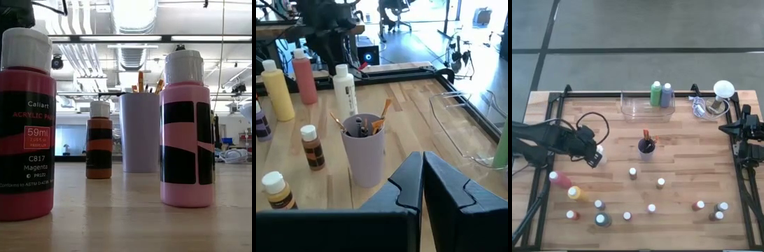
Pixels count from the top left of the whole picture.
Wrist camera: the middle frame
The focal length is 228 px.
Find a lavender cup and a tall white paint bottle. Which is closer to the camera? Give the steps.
Lavender cup: pixel (365, 150), depth ≈ 37.8 cm
Tall white paint bottle: pixel (345, 91), depth ≈ 53.6 cm
Depths: 37.8 < 53.6
Closer: lavender cup
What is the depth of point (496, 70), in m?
3.083
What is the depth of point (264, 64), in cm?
55.3
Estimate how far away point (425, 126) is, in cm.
61.6
